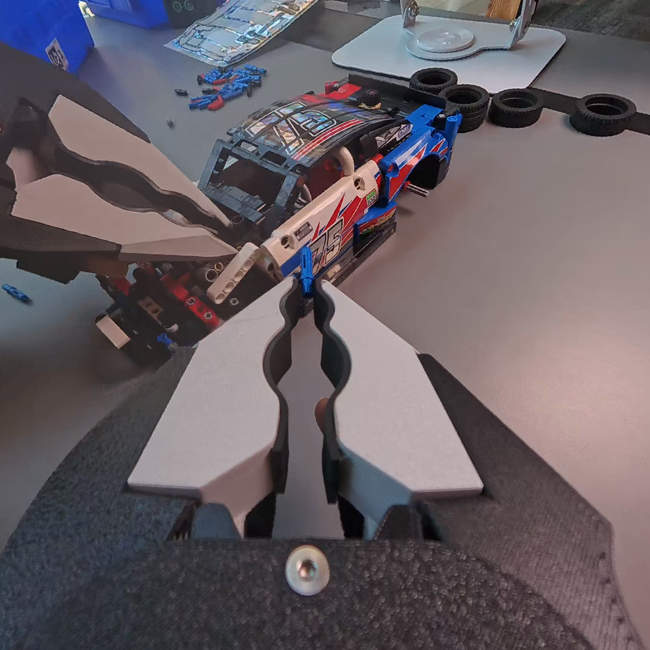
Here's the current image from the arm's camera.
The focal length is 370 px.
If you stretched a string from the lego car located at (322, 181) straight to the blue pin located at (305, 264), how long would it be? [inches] About 4 inches.
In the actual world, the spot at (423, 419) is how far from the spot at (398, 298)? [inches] About 6 inches.
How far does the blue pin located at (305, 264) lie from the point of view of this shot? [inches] About 6 inches.
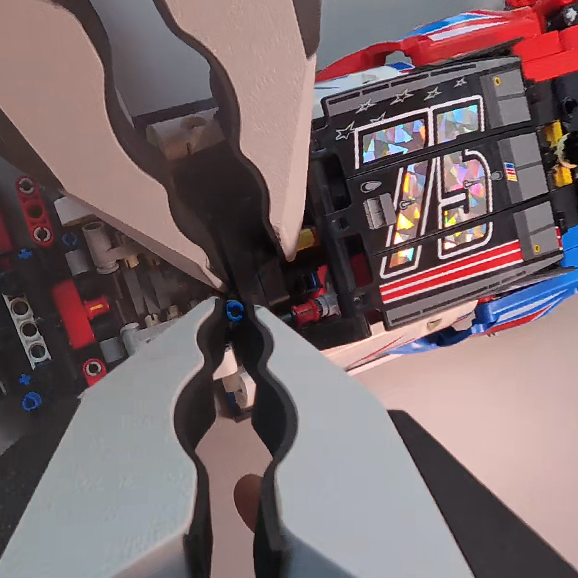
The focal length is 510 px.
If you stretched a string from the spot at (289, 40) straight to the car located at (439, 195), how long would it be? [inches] About 3 inches.
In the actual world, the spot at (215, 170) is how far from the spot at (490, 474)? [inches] About 8 inches.
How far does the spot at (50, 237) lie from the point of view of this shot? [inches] About 7 inches.
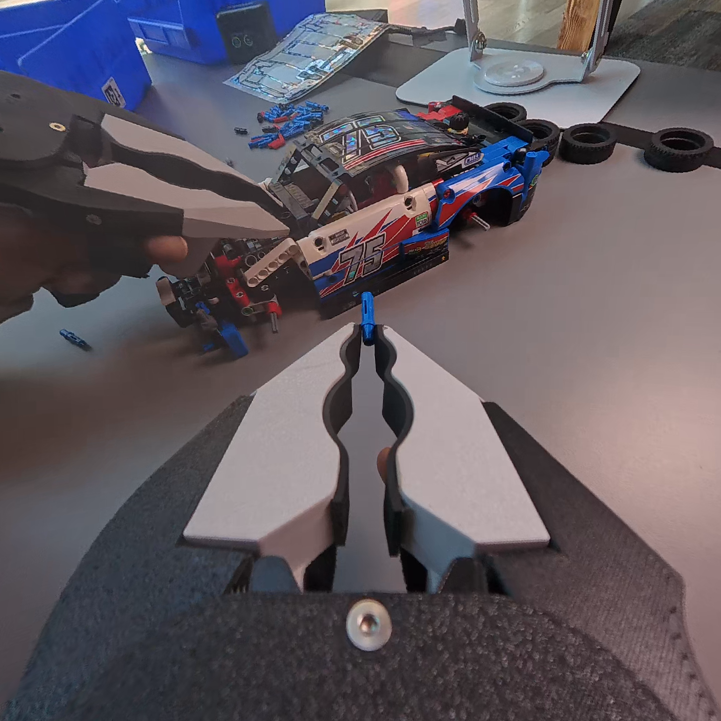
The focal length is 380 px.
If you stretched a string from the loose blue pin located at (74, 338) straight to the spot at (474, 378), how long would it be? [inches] About 11 inches.
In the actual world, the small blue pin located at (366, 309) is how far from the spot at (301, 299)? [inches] About 5 inches.
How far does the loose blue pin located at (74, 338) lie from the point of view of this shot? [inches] About 11 inches.
